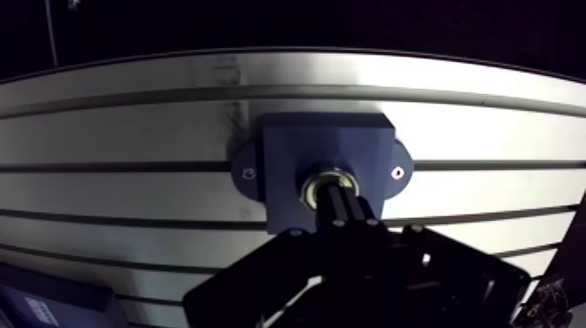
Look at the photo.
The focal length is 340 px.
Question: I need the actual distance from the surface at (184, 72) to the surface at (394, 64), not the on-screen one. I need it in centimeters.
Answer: about 12.5 cm

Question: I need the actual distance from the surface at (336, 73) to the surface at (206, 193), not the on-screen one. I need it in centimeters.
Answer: about 11.9 cm

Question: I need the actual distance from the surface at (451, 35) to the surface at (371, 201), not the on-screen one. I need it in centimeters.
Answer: about 11.7 cm

